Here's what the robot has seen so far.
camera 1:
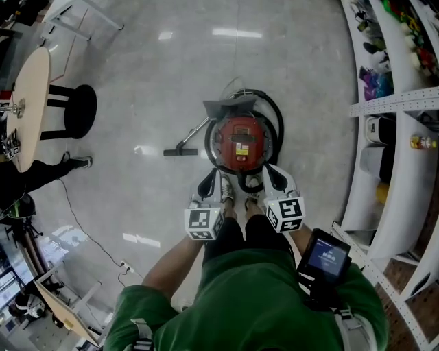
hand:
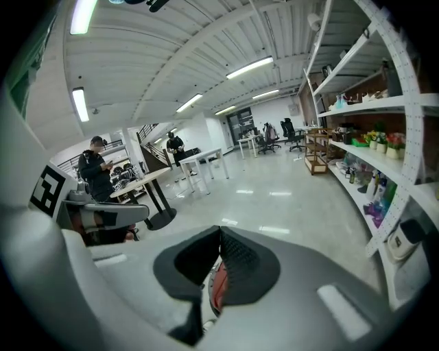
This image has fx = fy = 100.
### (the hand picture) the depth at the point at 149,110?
3.04 metres.

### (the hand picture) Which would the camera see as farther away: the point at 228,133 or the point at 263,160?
The point at 228,133.

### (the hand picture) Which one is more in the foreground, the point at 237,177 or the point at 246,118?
The point at 237,177.

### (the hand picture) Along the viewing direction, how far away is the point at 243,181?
2.13 metres.

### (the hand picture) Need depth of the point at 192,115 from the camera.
5.12 metres.

